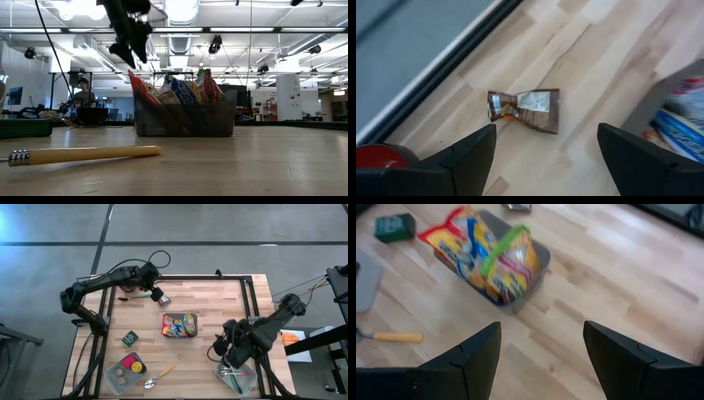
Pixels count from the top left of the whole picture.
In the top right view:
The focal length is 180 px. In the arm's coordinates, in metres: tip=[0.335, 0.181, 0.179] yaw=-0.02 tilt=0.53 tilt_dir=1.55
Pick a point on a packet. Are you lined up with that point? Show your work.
Packet: pixel (525, 111)
Going straight down, the gripper lands at: (537, 131)
Gap right in the picture: about -0.020 m
Gap up in the picture: about 0.032 m
Picture right, in the arm's axes = (cos(yaw), sin(yaw)) = (cos(-0.02), sin(-0.02)) = (1.000, -0.020)
Picture up, in the arm's axes = (-sin(yaw), cos(yaw)) = (0.020, 1.000)
Move = gap right * picture right + gap up * picture up = -0.020 * (1.000, -0.020) + 0.032 * (0.020, 1.000) = (-0.019, 0.032) m
New position = tip + move = (0.335, 0.181) + (-0.019, 0.032) = (0.316, 0.213) m
Length of the move = sqrt((-0.019)^2 + 0.032^2) = 0.037 m
Lined up (within 0.02 m)? 0.037 >= 0.02, so no
